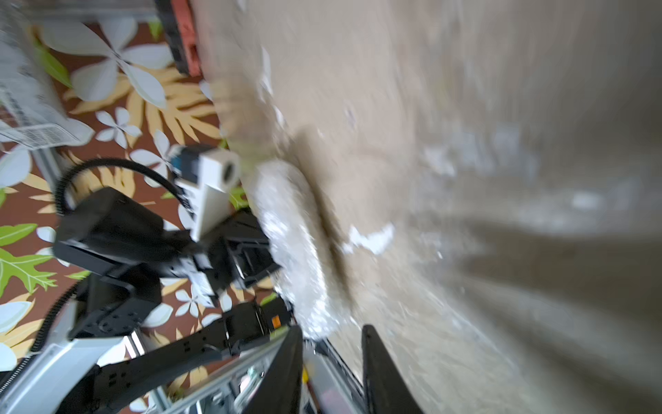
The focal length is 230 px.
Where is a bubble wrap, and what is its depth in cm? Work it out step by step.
Position in the image: (307, 282)
Edges: (267, 161), (325, 336)
Size in pixels = sqrt((325 - 267)^2 + (336 - 161)^2) = 184 px
Real size ≈ 14.9 cm
Distance from the camera = focal length * real size / size in pixels = 230 * 14.9 / 184 = 18.6 cm
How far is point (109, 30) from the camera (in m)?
0.614
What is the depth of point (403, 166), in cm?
9.4
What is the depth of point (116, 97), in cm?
62.7
